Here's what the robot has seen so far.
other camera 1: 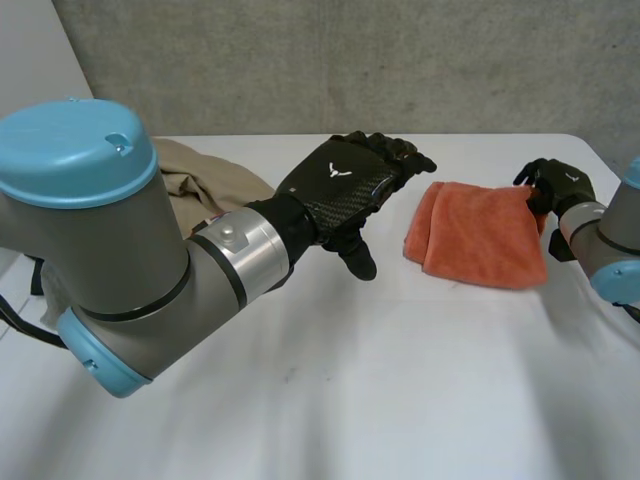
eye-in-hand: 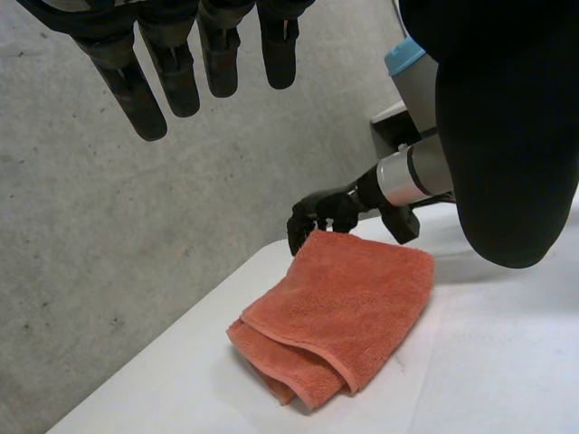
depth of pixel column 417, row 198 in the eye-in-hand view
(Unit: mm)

395

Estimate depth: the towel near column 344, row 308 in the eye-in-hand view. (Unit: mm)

381

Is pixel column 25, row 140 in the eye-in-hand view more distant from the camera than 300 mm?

yep

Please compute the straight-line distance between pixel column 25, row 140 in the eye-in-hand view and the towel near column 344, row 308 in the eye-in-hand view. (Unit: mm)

592

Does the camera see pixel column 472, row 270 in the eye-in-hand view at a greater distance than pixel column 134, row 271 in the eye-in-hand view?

nope

